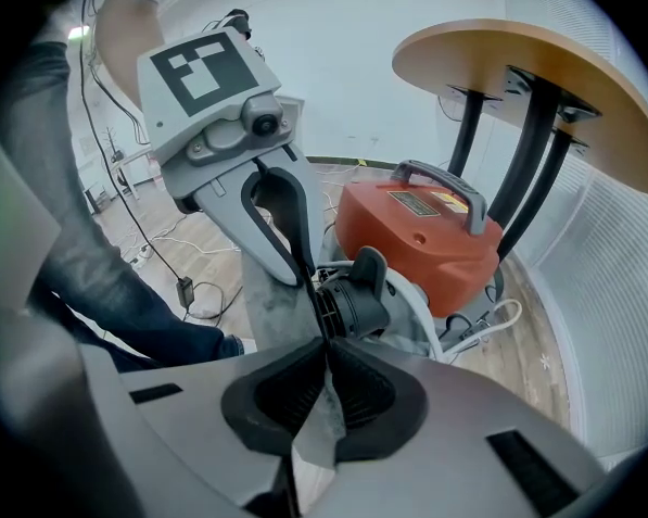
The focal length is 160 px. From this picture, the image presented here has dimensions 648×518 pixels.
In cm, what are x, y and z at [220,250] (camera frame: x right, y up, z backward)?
(-52.3, 4.3, -75.4)

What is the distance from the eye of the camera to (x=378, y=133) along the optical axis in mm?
1371

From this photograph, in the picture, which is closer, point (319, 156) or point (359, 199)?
point (359, 199)

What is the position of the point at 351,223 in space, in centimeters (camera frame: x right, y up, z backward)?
(2.9, 3.8, -17.1)

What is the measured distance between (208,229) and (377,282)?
109.4 cm

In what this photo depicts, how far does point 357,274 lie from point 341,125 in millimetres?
1901

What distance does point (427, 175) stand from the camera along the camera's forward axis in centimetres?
16.5

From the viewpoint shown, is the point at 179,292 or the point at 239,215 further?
the point at 179,292

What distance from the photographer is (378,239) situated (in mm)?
140

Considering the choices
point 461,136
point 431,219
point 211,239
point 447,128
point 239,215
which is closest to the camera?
point 239,215

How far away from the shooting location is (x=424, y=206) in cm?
16.5

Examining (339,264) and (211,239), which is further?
(211,239)

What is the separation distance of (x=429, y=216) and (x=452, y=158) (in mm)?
755

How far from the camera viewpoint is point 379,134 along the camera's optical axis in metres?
1.376

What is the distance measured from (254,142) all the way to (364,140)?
1864 mm

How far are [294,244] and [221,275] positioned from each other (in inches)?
26.15

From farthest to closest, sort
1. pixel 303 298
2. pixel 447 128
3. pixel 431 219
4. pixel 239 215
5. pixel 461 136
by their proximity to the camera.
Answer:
1. pixel 447 128
2. pixel 461 136
3. pixel 431 219
4. pixel 303 298
5. pixel 239 215

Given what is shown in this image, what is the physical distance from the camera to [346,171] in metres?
1.543

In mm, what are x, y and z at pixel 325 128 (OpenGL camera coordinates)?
(2, 1395, -1472)

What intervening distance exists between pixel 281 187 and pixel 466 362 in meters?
0.681

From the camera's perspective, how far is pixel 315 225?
0.127 metres

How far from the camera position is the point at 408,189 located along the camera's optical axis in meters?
0.198

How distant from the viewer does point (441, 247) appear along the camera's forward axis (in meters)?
0.118
